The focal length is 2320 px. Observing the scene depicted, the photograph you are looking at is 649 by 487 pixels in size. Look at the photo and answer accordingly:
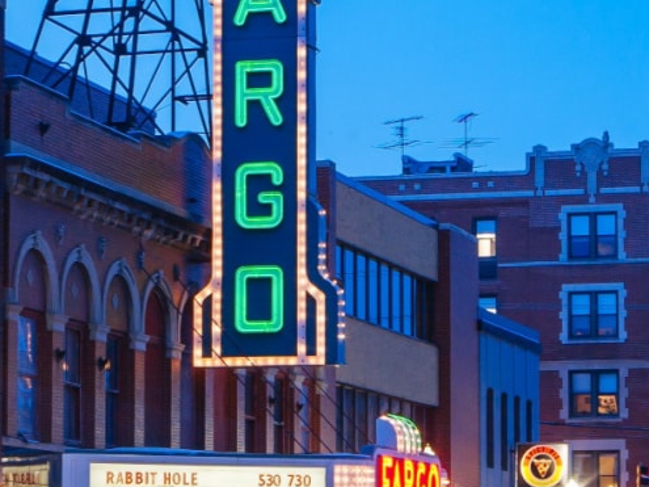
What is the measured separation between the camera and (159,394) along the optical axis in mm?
44303

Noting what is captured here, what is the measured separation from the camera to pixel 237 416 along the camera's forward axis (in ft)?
156

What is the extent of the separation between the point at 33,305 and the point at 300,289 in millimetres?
5417

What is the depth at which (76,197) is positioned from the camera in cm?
4007

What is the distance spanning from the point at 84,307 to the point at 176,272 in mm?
3723

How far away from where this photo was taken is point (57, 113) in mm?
40071

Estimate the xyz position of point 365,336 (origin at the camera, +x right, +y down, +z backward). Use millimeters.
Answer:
(938, 2164, -54014)

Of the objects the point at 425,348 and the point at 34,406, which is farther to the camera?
the point at 425,348

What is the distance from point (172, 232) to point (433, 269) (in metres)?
17.4

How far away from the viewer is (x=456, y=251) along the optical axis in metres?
61.7

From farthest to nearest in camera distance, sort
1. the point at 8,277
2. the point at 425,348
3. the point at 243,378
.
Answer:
the point at 425,348, the point at 243,378, the point at 8,277

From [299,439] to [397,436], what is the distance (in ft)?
23.7

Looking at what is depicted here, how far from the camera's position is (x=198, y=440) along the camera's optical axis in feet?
149

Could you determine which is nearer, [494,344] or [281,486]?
[281,486]

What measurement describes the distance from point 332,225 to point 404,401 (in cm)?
921

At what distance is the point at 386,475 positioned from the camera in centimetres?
4147

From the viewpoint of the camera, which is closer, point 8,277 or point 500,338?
point 8,277

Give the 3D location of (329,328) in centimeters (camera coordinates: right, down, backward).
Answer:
(9, 156, -4242)

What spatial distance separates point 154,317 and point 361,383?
10.5 metres

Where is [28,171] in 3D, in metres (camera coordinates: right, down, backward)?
(-4.90, -1.20, -38.18)

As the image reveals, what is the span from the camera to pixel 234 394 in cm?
4744

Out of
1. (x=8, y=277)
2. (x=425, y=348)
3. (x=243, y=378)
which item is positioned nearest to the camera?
(x=8, y=277)

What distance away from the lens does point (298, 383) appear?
5052 centimetres
